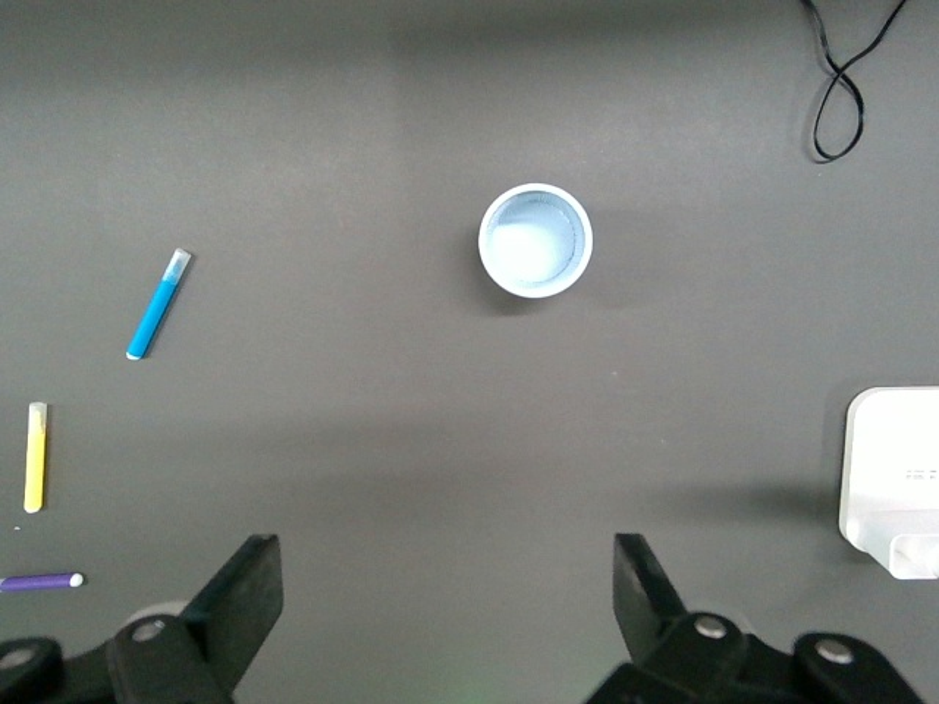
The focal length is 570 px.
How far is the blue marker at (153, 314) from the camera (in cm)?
62.7
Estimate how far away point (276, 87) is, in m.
0.55
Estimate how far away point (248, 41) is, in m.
0.54
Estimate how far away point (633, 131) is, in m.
0.53
